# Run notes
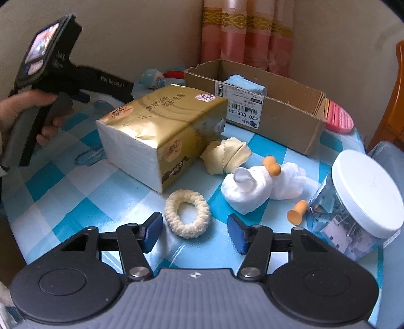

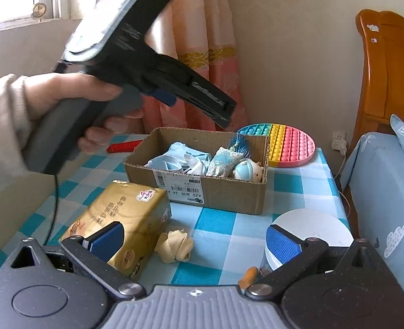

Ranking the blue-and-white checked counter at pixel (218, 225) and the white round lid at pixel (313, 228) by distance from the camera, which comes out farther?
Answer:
The blue-and-white checked counter.
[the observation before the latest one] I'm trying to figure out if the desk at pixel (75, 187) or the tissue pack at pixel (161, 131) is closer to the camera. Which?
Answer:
The tissue pack.
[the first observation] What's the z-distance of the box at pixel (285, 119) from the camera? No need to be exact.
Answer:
Roughly 23cm.
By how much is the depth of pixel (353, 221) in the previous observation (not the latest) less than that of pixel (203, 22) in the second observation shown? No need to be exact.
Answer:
46cm.
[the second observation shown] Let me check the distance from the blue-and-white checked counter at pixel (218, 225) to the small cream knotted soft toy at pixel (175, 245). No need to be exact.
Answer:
Roughly 9cm.
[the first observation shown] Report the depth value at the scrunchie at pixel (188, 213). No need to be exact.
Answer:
Roughly 17cm.
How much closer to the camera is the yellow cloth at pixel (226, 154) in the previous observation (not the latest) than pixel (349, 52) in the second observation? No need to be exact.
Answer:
64cm.
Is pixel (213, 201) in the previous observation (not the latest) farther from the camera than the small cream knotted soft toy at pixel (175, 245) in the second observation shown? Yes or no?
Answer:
No.
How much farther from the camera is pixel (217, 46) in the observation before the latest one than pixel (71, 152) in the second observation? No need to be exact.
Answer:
38cm.
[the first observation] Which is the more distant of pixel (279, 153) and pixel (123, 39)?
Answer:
Pixel (123, 39).
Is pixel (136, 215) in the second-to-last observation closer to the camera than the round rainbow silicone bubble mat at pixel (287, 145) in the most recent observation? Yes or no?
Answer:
Yes.
